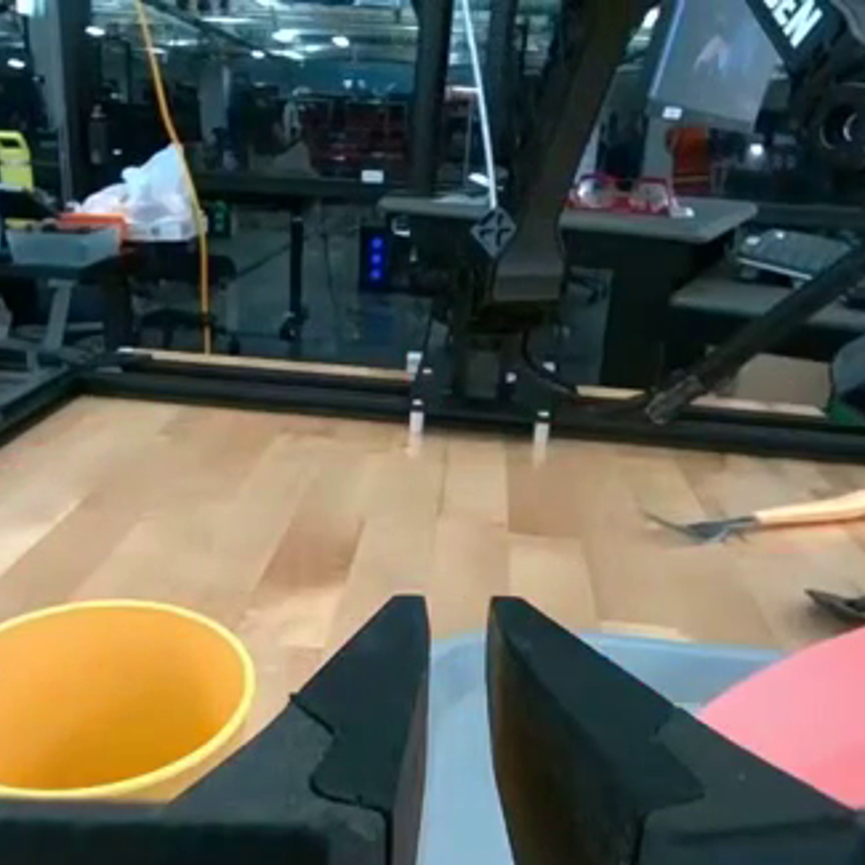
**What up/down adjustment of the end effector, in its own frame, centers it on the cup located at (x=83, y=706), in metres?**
down by 0.088

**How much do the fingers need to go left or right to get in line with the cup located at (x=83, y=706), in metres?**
left by 0.094

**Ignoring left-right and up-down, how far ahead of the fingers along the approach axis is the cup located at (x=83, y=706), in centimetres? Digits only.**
11.3

